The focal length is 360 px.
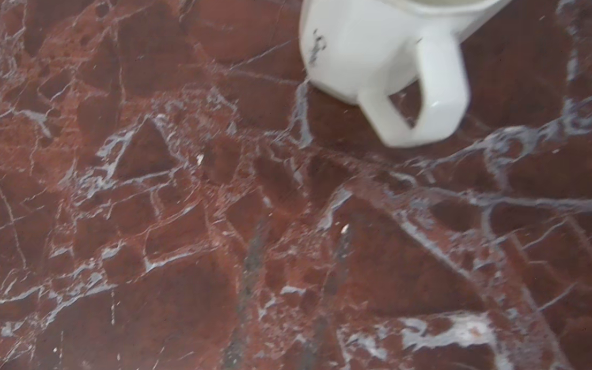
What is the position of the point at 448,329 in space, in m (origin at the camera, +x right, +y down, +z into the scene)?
(0.084, 0.080, 0.244)

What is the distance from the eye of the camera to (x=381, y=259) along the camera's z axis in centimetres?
24.5

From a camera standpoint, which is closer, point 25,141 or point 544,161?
point 25,141

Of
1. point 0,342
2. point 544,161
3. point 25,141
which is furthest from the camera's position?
point 544,161

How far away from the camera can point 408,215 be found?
0.252m

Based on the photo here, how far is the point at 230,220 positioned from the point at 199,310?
0.186 ft

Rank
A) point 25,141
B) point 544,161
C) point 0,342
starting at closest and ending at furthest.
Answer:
point 0,342
point 25,141
point 544,161

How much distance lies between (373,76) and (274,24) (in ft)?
0.318

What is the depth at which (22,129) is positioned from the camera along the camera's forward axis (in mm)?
220

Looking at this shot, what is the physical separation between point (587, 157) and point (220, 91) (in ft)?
0.747

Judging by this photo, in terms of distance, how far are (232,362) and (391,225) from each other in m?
0.127

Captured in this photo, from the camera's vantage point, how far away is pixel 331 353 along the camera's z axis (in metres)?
0.230

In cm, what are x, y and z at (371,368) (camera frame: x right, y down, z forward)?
(4.0, 10.2, 23.2)

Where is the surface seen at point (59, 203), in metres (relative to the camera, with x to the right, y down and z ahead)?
(-0.161, 0.012, 0.216)

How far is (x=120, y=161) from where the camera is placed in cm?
22.8

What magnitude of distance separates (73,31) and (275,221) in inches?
7.84

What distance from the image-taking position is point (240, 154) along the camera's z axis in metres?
0.242

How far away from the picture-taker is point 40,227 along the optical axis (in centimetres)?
21.1

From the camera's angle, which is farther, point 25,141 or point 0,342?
point 25,141

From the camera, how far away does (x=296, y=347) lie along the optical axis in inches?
8.94

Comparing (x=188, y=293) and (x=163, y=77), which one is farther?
(x=163, y=77)

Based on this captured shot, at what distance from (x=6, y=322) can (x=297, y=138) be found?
226mm

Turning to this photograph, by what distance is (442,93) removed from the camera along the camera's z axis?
0.513ft
